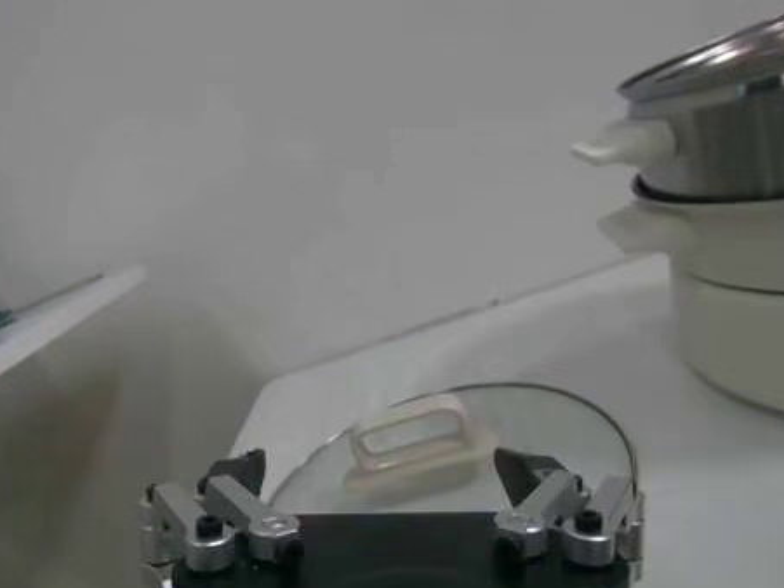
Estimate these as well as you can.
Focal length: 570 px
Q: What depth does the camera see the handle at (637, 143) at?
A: Approx. 0.347 metres
